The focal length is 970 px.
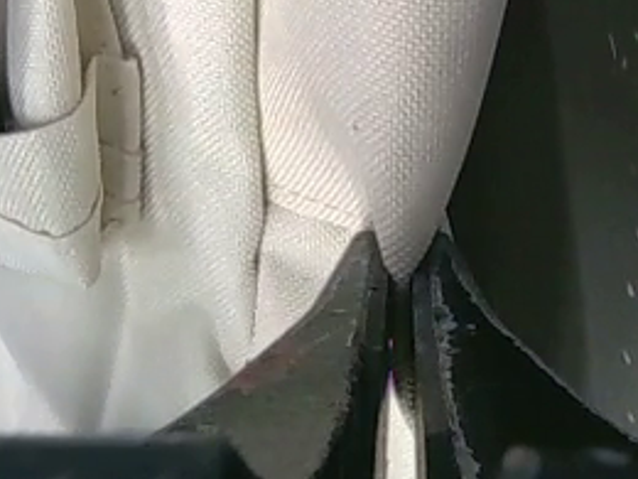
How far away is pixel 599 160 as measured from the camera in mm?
171

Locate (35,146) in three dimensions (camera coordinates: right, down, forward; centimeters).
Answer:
(-4.7, -1.6, 16.7)

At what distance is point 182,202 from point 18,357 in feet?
0.294

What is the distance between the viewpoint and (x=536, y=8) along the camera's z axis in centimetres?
16.8

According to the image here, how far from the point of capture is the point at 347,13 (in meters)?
0.130

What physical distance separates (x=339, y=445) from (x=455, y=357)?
0.023 m

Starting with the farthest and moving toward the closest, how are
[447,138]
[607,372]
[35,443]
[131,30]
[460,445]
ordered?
1. [607,372]
2. [131,30]
3. [447,138]
4. [460,445]
5. [35,443]

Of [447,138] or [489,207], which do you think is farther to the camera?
[489,207]

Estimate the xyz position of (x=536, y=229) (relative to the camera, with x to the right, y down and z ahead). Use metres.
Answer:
(0.044, -0.002, 0.192)

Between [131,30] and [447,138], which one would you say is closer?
[447,138]

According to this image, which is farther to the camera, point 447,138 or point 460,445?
point 447,138

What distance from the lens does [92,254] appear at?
18.7 centimetres

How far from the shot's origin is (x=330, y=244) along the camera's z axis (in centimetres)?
15.4

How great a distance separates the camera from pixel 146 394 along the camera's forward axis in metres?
0.223

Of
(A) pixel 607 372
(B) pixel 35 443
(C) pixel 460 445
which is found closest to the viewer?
(B) pixel 35 443

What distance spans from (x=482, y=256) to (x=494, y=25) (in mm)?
91

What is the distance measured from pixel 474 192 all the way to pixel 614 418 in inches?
2.14

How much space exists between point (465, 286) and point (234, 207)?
61 mm

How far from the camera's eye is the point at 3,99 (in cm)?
17.1

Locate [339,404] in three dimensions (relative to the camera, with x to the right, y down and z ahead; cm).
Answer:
(0.2, 1.4, 8.7)

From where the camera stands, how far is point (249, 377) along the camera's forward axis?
0.093 m

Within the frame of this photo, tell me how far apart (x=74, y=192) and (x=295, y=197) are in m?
0.042

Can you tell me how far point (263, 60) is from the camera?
0.508 ft
